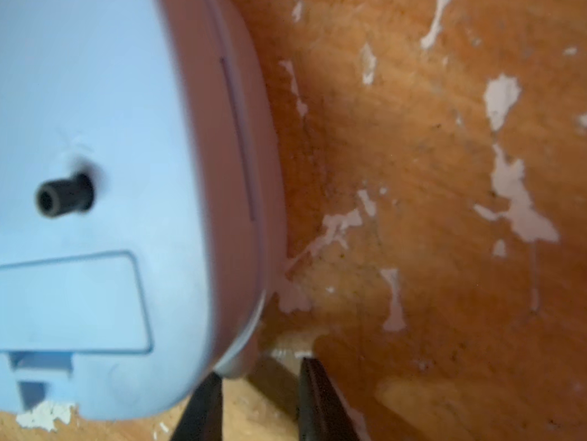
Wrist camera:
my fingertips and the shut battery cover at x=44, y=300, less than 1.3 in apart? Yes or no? no
